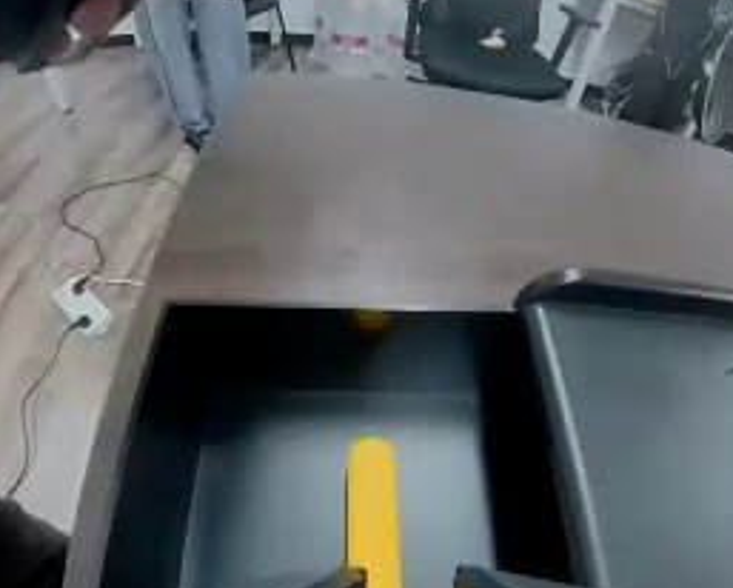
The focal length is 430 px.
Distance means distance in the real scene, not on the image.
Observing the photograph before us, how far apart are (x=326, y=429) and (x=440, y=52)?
152.3cm

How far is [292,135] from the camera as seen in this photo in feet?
1.09

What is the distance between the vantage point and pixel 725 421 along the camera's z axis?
0.359 feet

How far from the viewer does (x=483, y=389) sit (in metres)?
0.18

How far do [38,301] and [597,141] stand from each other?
1.50m

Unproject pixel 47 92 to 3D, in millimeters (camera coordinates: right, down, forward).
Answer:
(-1858, -1217, 2175)

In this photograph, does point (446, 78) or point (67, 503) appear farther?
point (446, 78)

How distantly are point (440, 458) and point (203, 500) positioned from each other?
93 millimetres

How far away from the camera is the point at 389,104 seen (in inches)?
15.23

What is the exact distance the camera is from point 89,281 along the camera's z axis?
1257mm

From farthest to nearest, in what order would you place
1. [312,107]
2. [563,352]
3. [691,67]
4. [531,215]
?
[691,67], [312,107], [531,215], [563,352]

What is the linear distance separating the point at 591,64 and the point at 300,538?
8.094ft

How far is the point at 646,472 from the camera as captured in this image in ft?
0.32

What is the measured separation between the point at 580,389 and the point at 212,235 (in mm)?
211

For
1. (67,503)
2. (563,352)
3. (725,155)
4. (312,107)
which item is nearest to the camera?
(563,352)

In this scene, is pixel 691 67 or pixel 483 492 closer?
pixel 483 492

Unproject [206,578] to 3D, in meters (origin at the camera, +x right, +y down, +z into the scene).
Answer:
(-0.058, 0.096, 0.126)

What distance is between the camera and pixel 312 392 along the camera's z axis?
17.8 cm

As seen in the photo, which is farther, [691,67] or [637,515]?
[691,67]

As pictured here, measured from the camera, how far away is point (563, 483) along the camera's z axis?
10.0 cm

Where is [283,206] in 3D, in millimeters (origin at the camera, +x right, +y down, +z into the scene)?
(-51, -55, 269)

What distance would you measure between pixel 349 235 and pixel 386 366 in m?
0.11

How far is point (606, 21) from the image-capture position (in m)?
1.74
